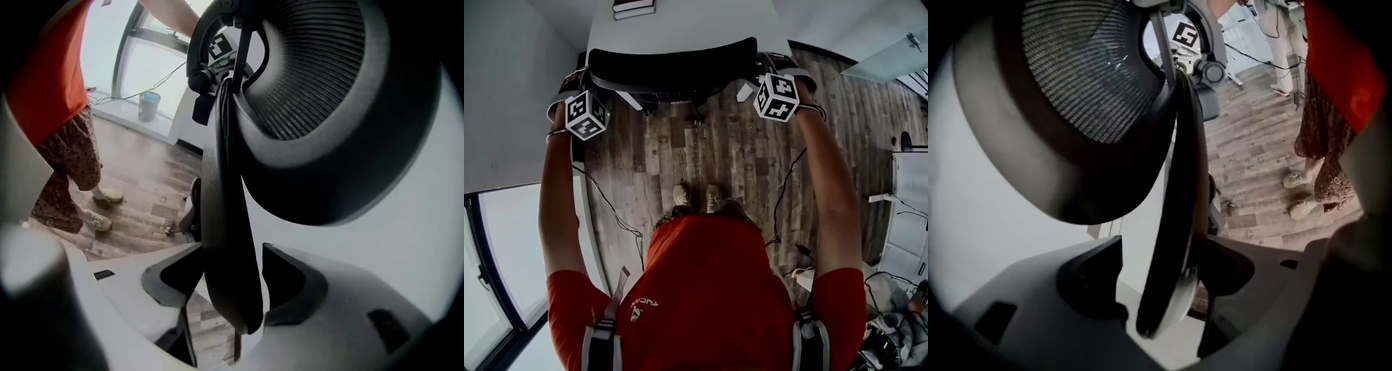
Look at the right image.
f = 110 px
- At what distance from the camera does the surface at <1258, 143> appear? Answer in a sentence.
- The camera is separated from the surface at <1258, 143> by 81.1 centimeters.
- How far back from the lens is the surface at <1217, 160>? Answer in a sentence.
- Along the camera's viewing axis, the surface at <1217, 160> is 109.0 centimeters out.
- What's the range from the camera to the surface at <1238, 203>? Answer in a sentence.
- Along the camera's viewing axis, the surface at <1238, 203> is 80.9 centimeters out.
